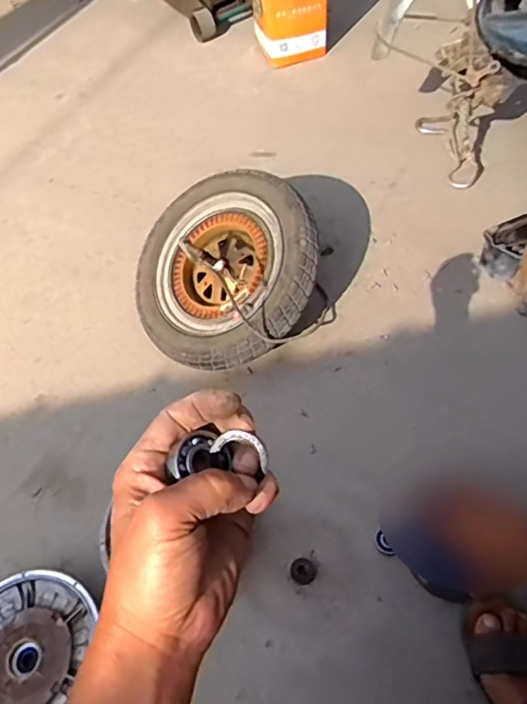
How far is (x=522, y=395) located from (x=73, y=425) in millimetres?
726

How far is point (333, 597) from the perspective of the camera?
721mm

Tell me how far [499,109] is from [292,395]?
0.768 meters

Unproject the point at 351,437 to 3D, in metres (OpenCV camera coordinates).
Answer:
(0.140, 0.134, 0.863)

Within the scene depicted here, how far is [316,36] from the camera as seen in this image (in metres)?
1.280

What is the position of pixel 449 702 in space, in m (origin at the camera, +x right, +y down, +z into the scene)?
(0.219, 0.412, 0.643)

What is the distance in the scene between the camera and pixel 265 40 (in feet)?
4.459

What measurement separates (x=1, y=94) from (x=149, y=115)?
43.7 centimetres

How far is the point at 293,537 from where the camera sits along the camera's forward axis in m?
0.764

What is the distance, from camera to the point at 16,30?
159.0 cm

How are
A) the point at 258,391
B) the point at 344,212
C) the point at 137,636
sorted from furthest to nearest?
1. the point at 344,212
2. the point at 258,391
3. the point at 137,636

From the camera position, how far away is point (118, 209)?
1211 millimetres

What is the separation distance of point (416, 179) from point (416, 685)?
2.866ft

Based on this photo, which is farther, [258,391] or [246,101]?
[246,101]

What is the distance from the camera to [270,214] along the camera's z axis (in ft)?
2.971

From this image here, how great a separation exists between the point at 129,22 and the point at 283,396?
1219mm

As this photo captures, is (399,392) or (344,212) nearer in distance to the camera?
(399,392)

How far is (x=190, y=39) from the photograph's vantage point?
1.434 m

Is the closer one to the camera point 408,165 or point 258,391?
point 258,391

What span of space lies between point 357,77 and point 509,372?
789mm

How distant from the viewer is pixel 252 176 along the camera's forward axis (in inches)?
36.18

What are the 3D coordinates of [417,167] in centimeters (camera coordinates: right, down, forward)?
(31.3, -37.4, 110.8)

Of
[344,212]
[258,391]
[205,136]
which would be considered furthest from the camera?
[205,136]
